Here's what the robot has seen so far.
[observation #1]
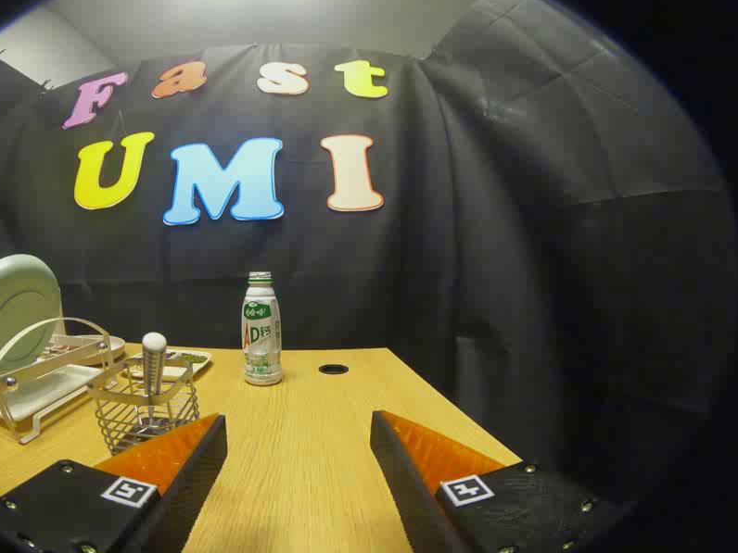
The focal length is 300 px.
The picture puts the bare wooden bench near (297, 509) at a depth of 15.1cm.
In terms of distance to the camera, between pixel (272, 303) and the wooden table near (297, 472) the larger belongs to pixel (272, 303).
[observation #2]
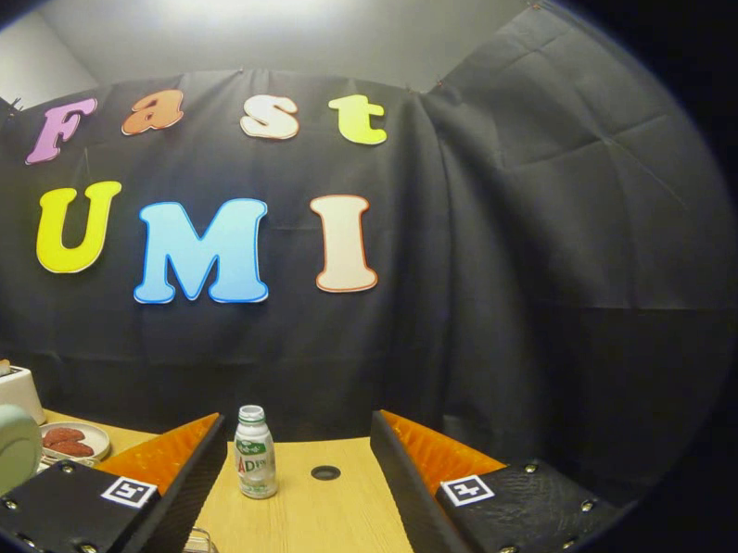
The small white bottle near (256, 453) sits 32.8cm from the camera.
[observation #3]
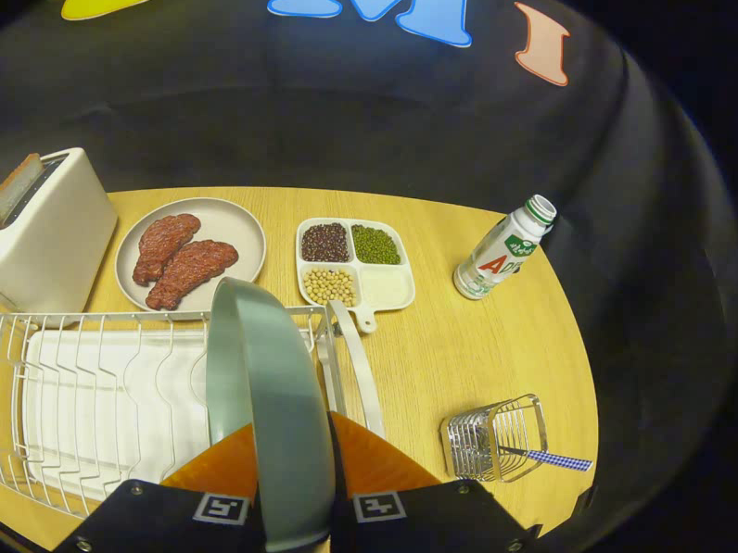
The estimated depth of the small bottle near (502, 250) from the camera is 36.0cm.
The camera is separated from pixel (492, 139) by 57.2cm.
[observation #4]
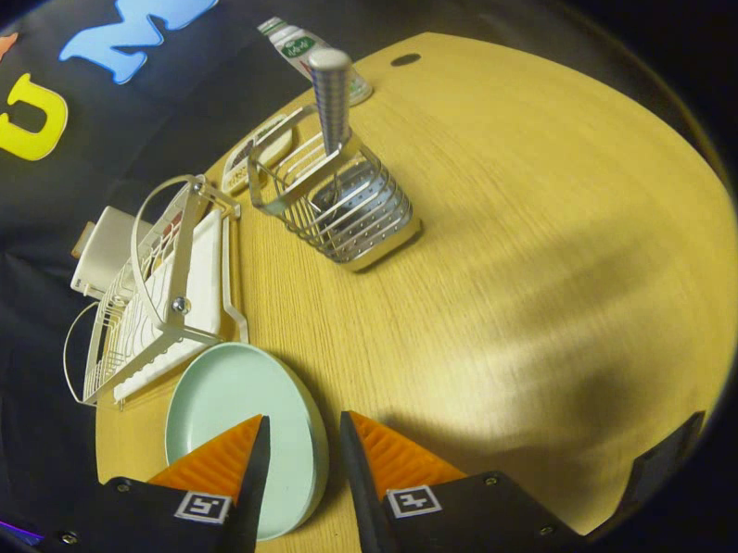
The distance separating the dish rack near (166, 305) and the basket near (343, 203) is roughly 16.9cm.
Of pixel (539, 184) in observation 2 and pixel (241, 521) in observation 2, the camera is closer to pixel (241, 521) in observation 2.
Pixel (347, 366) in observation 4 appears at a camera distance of 19.8cm.
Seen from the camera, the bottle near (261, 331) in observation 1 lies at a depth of 41.8cm.
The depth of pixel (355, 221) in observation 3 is 45.1cm.
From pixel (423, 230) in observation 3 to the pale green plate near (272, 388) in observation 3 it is 46.4cm.
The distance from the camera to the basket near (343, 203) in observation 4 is 18.4cm.
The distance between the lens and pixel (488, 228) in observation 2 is 76.2cm.
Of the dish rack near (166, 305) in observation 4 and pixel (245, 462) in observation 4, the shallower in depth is pixel (245, 462) in observation 4.
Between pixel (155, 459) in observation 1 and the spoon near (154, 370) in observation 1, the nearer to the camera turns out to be pixel (155, 459) in observation 1.
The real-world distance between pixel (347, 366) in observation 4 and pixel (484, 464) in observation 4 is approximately 11.8cm.
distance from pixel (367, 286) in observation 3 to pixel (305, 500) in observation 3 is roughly 33.0cm
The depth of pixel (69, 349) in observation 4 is 62.1cm.
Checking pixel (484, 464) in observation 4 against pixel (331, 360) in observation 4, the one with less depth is pixel (484, 464) in observation 4.
